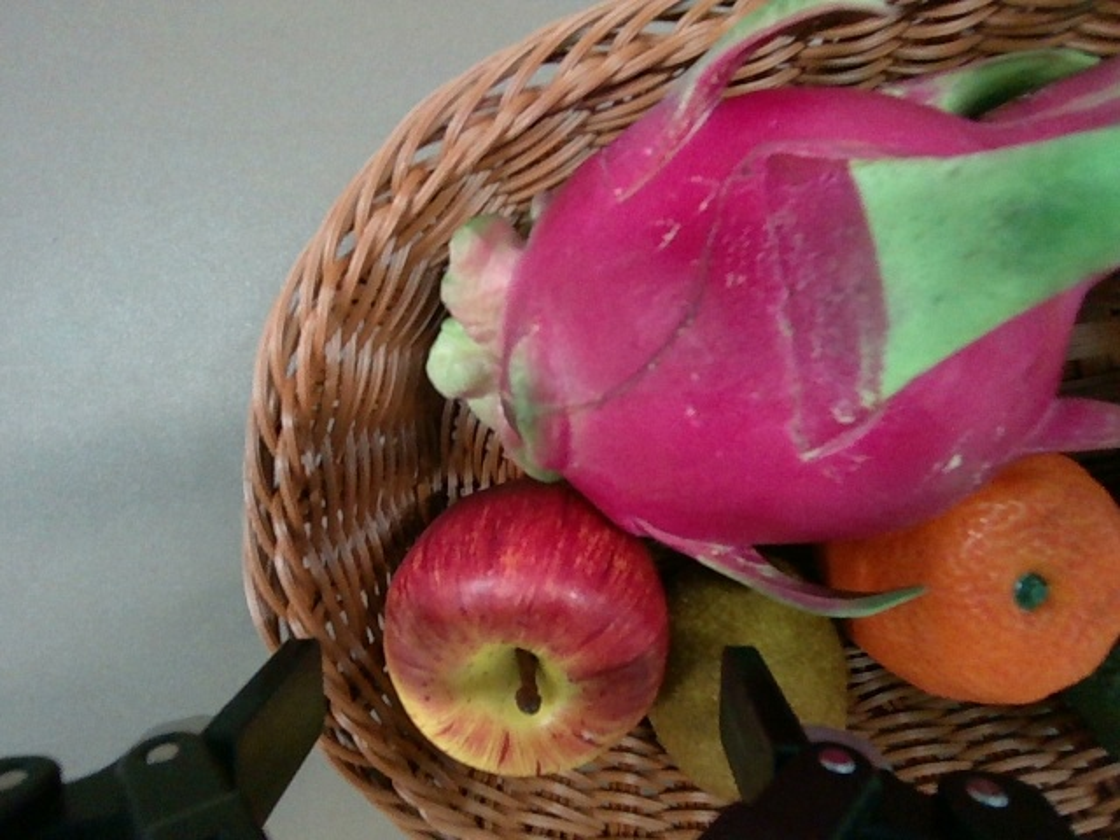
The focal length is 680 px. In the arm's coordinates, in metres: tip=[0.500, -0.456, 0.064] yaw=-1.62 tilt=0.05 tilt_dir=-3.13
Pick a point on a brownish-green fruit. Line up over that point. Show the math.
Brownish-green fruit: at (718, 613)
Going straight down, the gripper lands at: (522, 683)
Gap right in the picture ≈ 0.051 m
Gap up in the picture ≈ 0.010 m
Picture right, in the arm's axes = (cos(yaw), sin(yaw)) = (cos(-1.62), sin(-1.62)) = (-0.049, -0.999)
Picture up, in the arm's axes = (-sin(yaw), cos(yaw)) = (0.999, -0.049)
Move = gap right × picture right + gap up × picture up = 0.051 × (-0.049, -0.999) + 0.010 × (0.999, -0.049) = (0.007, -0.051) m
Target = tip + move = (0.500, -0.456) + (0.007, -0.051) = (0.507, -0.507) m
Length of the move = √(0.007² + (-0.051)²) = 0.051 m
Lined up to begin with (within 0.02 m)? 0.051 ≥ 0.02, so no
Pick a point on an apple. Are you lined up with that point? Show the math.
Apple: at (527, 611)
Going straight down, the gripper lands at: (522, 683)
Gap right in the picture ≈ 0.002 m
Gap up in the picture ≈ 0.024 m
Picture right, in the arm's axes = (cos(yaw), sin(yaw)) = (cos(-1.62), sin(-1.62)) = (-0.049, -0.999)
Picture up, in the arm's axes = (-sin(yaw), cos(yaw)) = (0.999, -0.049)
Move = gap right × picture right + gap up × picture up = 0.002 × (-0.049, -0.999) + 0.024 × (0.999, -0.049) = (0.024, -0.003) m
Target = tip + move = (0.500, -0.456) + (0.024, -0.003) = (0.524, -0.459) m
Length of the move = √(0.024² + (-0.003)²) = 0.024 m
Lined up (within 0.02 m)? 0.024 ≥ 0.02, so no
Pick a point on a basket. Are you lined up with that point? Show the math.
Basket: at (359, 454)
Going straight down, the gripper lands at: (522, 683)
Gap right in the picture ≈ -0.043 m
Gap up in the picture ≈ 0.054 m
Picture right, in the arm's axes = (cos(yaw), sin(yaw)) = (cos(-1.62), sin(-1.62)) = (-0.049, -0.999)
Picture up, in the arm's axes = (-sin(yaw), cos(yaw)) = (0.999, -0.049)
Move = gap right × picture right + gap up × picture up = -0.043 × (-0.049, -0.999) + 0.054 × (0.999, -0.049) = (0.056, 0.040) m
Target = tip + move = (0.500, -0.456) + (0.056, 0.040) = (0.556, -0.416) m
Length of the move = √(0.056² + 0.040²) = 0.069 m
Lined up (within 0.02 m)? 0.069 ≥ 0.02, so no
